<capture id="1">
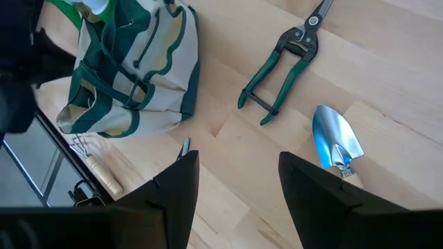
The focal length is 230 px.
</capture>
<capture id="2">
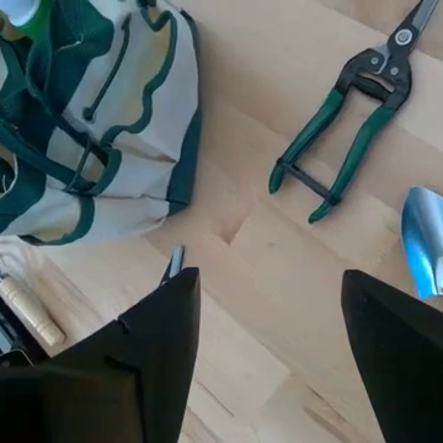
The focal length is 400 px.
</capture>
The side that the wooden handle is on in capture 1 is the left.
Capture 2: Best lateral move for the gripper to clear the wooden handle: right.
